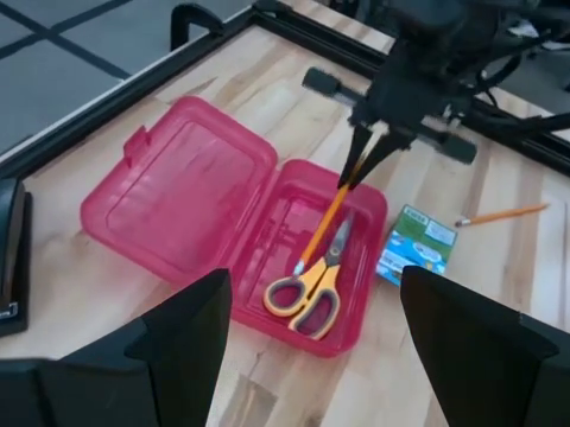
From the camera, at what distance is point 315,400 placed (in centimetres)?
35.1

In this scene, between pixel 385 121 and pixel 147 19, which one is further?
pixel 147 19

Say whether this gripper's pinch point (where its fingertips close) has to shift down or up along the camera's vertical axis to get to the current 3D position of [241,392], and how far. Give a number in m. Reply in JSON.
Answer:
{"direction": "down", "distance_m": 0.140}

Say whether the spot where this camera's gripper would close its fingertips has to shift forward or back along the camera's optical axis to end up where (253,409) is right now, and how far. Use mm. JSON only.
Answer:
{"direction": "forward", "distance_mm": 226}

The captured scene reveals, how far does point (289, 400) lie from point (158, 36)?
7.297ft

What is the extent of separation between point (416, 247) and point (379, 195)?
3.02 inches

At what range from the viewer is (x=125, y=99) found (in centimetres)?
51.9

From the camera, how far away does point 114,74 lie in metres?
1.84

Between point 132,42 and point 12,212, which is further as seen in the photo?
point 132,42

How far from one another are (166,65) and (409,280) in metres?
0.58

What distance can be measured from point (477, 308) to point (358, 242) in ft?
1.28

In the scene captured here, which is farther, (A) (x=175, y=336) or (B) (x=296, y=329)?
(B) (x=296, y=329)

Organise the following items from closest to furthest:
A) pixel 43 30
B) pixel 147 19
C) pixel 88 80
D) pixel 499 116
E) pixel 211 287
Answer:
pixel 211 287, pixel 499 116, pixel 88 80, pixel 43 30, pixel 147 19

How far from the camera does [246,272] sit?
1.344ft

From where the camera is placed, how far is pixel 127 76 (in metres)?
1.85

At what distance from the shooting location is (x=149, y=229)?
1.229ft

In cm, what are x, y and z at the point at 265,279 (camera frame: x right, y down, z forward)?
(-2.1, 7.0, 41.0)

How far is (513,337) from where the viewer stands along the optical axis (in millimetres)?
65

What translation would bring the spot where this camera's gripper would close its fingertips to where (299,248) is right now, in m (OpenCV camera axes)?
(0.008, 0.020, 0.333)

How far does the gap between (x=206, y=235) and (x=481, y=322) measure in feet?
1.18

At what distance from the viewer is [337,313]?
15.75 inches

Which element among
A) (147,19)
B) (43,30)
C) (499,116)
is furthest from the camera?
(147,19)

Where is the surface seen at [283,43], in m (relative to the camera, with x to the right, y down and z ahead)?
(-0.004, -0.318, 0.718)

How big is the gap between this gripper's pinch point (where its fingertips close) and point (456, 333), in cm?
4.1

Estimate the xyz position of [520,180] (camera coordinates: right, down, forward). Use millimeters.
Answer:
(381, -53, 623)

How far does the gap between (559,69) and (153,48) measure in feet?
9.77

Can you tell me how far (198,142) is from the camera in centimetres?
45.2
